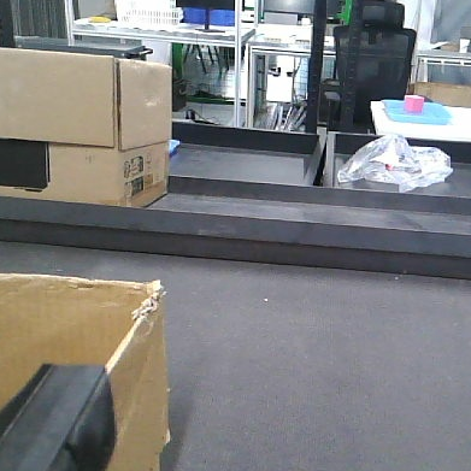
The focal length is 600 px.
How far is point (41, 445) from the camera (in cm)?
8.2
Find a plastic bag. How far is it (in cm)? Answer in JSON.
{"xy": [388, 160], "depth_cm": 165.2}
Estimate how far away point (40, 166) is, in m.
0.940
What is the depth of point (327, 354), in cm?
72.8
